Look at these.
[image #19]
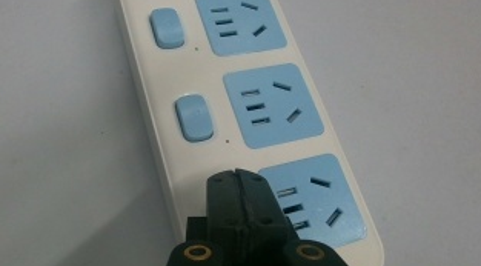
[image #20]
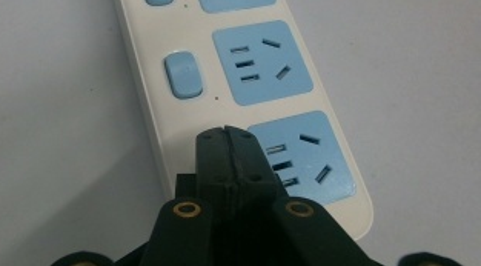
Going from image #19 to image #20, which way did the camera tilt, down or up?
Down
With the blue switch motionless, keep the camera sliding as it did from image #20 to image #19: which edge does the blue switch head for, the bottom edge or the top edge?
The bottom edge
